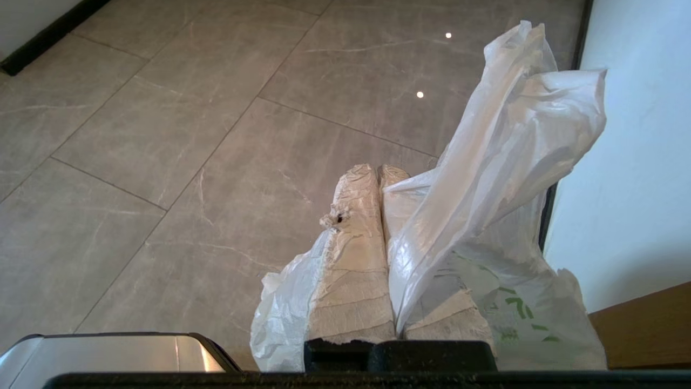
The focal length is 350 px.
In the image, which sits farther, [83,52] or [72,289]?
[83,52]

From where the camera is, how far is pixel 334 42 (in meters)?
1.14

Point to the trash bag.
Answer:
(485, 178)

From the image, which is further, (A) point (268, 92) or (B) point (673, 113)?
(A) point (268, 92)

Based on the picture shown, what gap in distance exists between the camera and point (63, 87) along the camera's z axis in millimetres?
1069

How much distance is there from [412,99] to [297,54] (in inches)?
15.82

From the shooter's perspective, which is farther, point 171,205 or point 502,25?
point 502,25

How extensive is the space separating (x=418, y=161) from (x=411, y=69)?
1.123 ft

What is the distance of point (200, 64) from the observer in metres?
1.10

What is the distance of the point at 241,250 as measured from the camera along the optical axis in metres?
0.79

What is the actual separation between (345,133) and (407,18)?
54.1 cm

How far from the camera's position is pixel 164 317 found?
0.72m

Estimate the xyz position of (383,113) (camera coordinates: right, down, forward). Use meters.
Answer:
(0.105, -0.230, 0.980)

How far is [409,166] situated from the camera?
889mm

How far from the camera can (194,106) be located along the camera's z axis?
1009 mm

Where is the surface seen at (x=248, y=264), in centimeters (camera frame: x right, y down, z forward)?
(-21.5, 15.1, 77.1)

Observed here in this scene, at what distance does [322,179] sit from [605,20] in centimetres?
85.4

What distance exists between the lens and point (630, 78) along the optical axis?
2.041 ft
